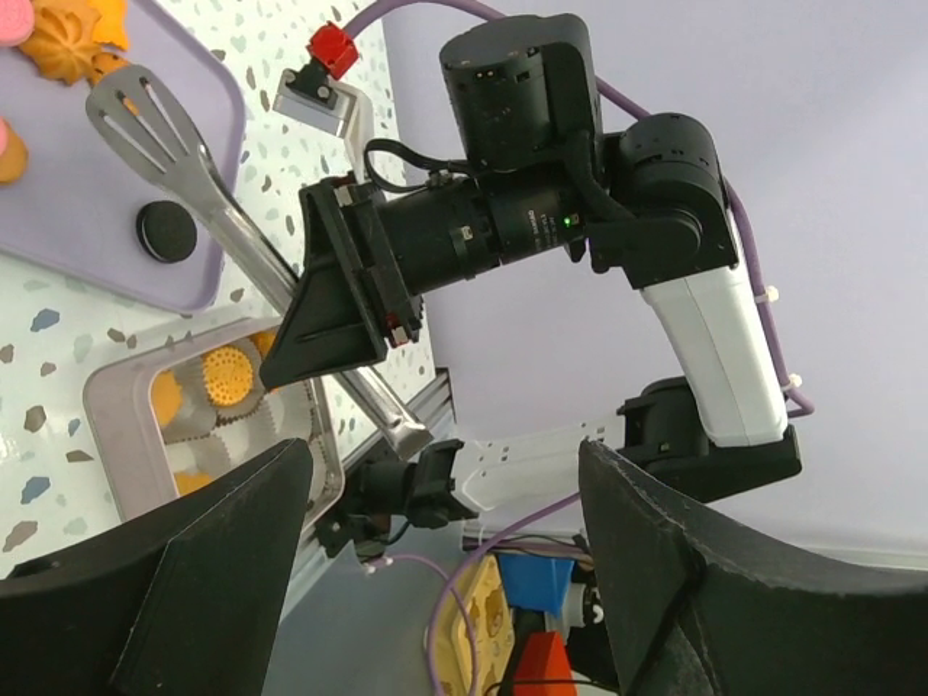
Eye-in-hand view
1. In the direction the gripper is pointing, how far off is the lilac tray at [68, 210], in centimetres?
22.8 cm
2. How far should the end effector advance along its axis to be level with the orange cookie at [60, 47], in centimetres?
28.5 cm
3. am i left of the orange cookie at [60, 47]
No
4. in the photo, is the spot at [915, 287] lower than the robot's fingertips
No
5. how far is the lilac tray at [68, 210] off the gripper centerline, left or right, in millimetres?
Left 250 mm
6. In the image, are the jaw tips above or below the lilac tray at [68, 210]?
Below
